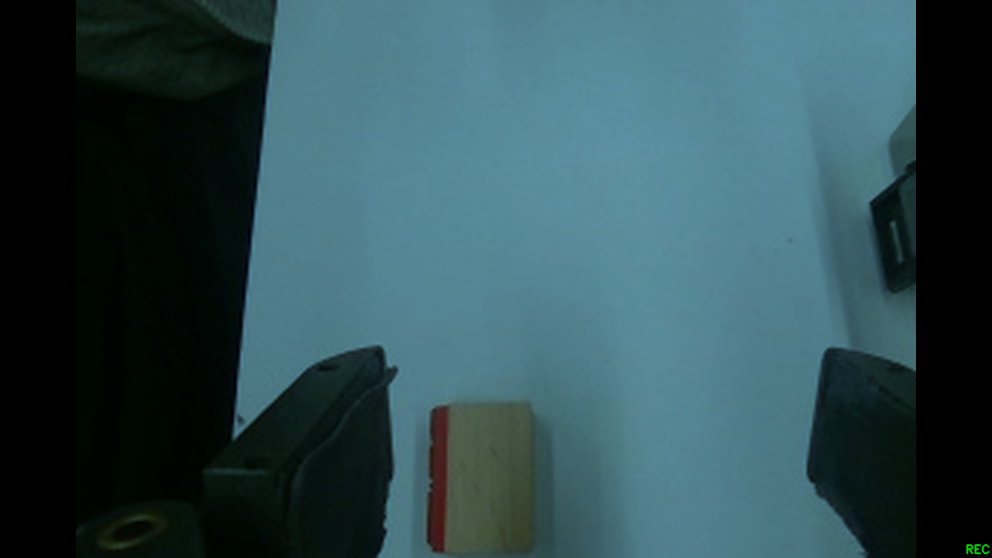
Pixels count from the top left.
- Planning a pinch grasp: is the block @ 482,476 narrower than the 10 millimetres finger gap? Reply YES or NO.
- NO
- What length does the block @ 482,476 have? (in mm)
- 35 millimetres
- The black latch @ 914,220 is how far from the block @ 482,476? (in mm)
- 122 millimetres
